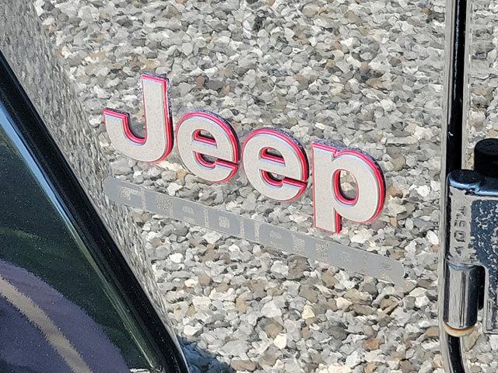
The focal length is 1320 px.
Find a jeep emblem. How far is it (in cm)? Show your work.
Pixel: (255, 158)
Edges: (103, 111), (384, 200)
Span in the image = sqrt((384 - 103)^2 + (200 - 111)^2) = 295 px
Actual span ≈ 15.8 cm
Depth = focal length * actual span / span in the image = 1320 * 15.8 / 295 = 70.7 cm
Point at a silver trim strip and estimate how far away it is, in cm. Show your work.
Pixel: (255, 231)
Edges: (103, 186), (402, 275)
Span in the image = sqrt((402 - 103)^2 + (275 - 186)^2) = 312 px
Actual span ≈ 17.3 cm
Depth = focal length * actual span / span in the image = 1320 * 17.3 / 312 = 73.2 cm
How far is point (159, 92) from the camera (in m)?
0.719
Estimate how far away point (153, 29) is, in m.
0.714
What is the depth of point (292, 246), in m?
0.727
